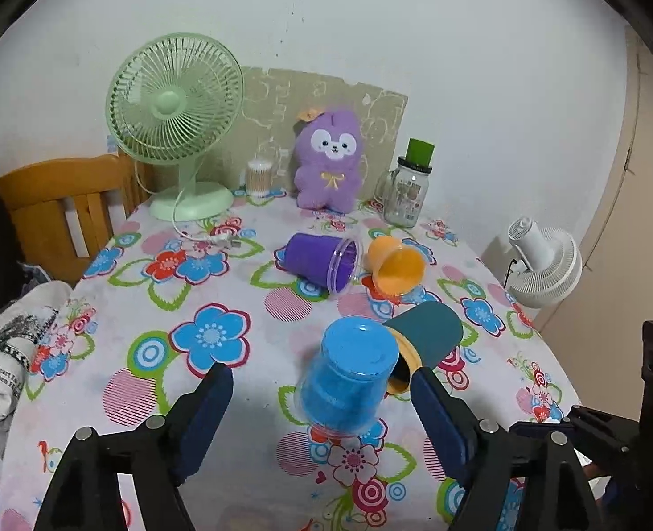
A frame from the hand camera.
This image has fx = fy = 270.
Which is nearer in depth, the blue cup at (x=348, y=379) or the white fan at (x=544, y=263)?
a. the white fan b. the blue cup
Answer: b
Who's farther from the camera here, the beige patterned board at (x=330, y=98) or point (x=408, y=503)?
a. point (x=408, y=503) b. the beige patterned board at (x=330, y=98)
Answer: b
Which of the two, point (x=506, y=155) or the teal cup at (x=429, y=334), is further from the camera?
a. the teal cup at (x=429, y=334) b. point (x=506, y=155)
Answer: b
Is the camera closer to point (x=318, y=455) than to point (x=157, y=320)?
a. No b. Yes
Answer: b
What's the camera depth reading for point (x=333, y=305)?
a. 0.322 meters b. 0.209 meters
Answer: a
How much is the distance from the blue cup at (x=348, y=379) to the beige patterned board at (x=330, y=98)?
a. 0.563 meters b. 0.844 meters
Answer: a
